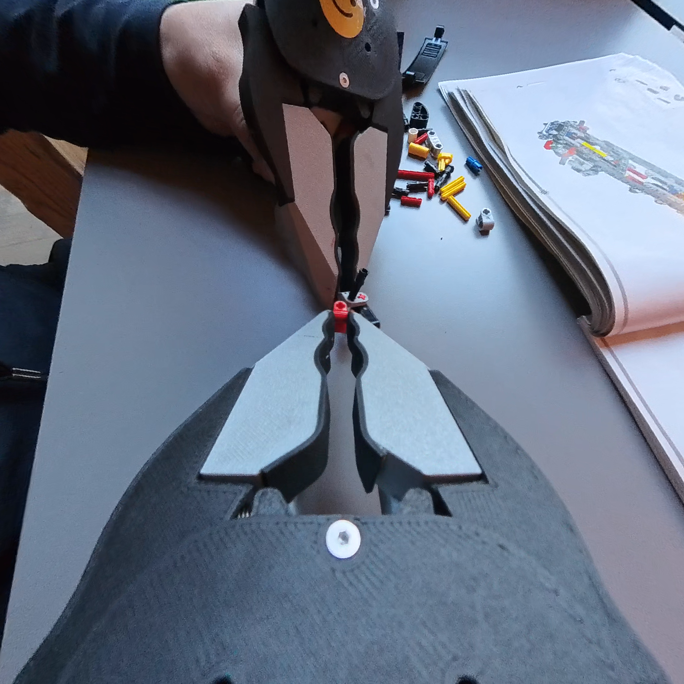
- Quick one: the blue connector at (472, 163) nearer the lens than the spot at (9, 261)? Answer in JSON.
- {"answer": true}
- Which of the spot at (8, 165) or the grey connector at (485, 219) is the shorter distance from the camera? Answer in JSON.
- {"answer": "grey connector at (485, 219)"}
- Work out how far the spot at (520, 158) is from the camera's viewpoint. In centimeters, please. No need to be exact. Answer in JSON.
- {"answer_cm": 21}
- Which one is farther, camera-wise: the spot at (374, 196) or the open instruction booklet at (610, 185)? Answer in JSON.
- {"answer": "open instruction booklet at (610, 185)"}
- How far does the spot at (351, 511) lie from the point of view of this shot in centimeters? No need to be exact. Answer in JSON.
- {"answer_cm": 14}
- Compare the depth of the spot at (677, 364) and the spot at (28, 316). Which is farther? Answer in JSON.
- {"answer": "spot at (28, 316)"}
